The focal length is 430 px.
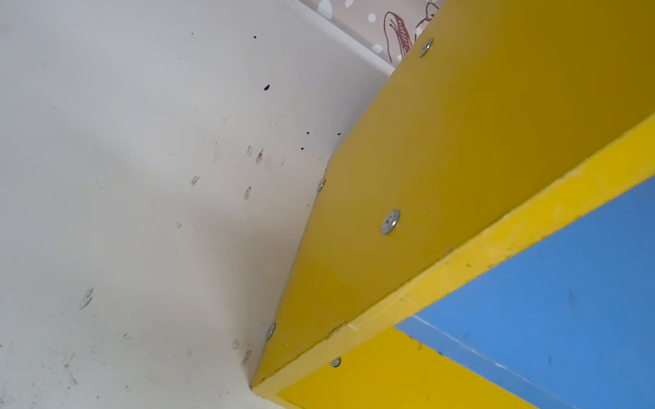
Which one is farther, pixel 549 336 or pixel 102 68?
pixel 102 68

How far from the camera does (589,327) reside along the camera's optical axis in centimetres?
19.6

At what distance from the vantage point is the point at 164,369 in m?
0.236

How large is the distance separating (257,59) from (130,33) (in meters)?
0.110

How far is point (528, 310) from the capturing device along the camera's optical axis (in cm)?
18.3

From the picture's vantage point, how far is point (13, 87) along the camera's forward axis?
28.0 cm

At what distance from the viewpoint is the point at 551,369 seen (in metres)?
0.172

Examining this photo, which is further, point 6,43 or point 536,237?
point 6,43

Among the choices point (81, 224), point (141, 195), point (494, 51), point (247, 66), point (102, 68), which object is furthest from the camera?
point (247, 66)

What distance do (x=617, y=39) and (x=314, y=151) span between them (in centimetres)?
28.5

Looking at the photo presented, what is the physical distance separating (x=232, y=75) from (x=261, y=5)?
0.109 m

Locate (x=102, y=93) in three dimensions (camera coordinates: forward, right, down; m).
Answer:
(0.310, -0.163, -0.074)

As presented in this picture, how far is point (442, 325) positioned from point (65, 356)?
193mm

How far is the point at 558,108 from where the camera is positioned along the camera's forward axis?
0.383ft

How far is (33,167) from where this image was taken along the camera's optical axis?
260 millimetres

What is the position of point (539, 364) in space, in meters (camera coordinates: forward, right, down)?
(0.170, 0.080, 0.058)

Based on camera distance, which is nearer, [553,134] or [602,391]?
[553,134]

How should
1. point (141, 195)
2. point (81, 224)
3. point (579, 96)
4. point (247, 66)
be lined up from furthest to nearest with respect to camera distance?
1. point (247, 66)
2. point (141, 195)
3. point (81, 224)
4. point (579, 96)

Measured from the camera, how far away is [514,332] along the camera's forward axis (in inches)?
6.79

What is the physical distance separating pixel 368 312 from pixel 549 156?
7.8cm

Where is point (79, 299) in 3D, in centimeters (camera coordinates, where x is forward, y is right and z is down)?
(23.4, -14.1, 5.0)

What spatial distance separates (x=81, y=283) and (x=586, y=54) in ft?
0.825

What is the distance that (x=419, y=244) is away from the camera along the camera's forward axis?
0.479ft
